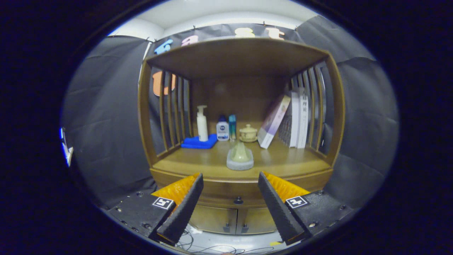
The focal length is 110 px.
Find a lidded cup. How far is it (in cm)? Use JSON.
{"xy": [248, 134], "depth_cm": 48.7}
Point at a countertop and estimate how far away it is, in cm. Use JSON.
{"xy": [212, 166], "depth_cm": 29.7}
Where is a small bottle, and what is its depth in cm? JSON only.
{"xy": [222, 130], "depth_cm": 53.6}
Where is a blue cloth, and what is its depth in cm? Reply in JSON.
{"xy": [199, 142], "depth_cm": 45.3}
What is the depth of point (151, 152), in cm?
27.7
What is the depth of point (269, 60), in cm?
30.6
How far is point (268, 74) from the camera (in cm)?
45.5
